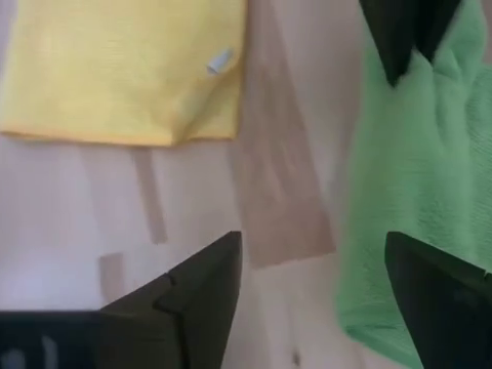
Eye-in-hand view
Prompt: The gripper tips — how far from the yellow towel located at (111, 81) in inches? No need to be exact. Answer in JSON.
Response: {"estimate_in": 6}

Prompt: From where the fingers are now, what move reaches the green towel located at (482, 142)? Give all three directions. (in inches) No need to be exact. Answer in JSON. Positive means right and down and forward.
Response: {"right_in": 4, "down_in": -1, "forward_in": 3}

